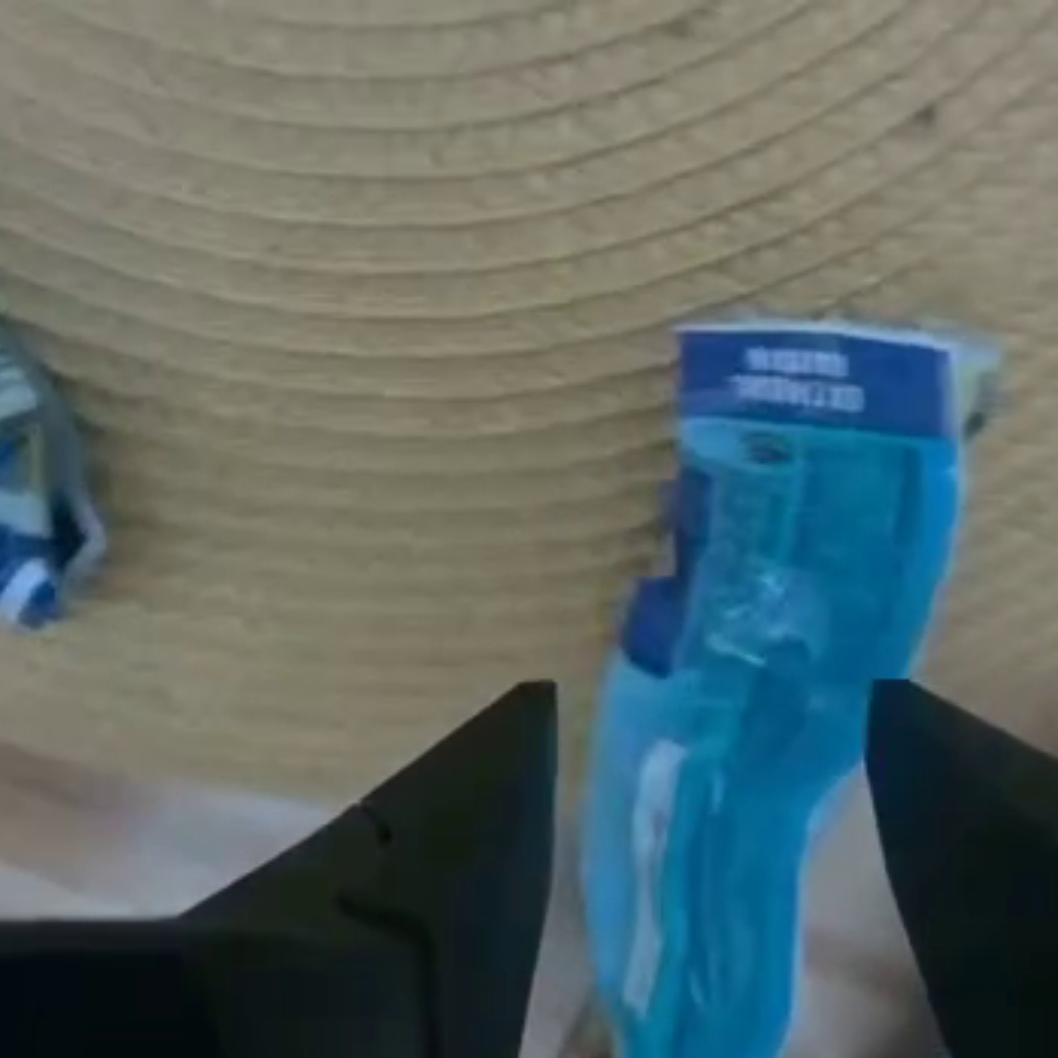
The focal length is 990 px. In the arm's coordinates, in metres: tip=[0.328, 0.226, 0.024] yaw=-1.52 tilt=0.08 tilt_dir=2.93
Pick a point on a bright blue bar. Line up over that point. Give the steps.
Bright blue bar: pixel (765, 713)
Where the gripper would land: (711, 657)
Offset right in the picture ~ 0.007 m
Offset up in the picture ~ -0.007 m
Picture right, in the arm's axes = (cos(yaw), sin(yaw)) = (cos(-1.52), sin(-1.52)) = (0.051, -0.999)
Picture up, in the arm's axes = (-sin(yaw), cos(yaw)) = (0.999, 0.051)
Move = offset right * picture right + offset up * picture up = 0.007 * (0.051, -0.999) + (-0.007) * (0.999, 0.051) = (-0.007, -0.007) m
Goal = tip + move = (0.328, 0.226) + (-0.007, -0.007) = (0.321, 0.219) m
Distance to move = sqrt((-0.007)**2 + (-0.007)**2) = 0.010 m
Already lined up (within 0.02 m)? 0.010 < 0.02, so yes
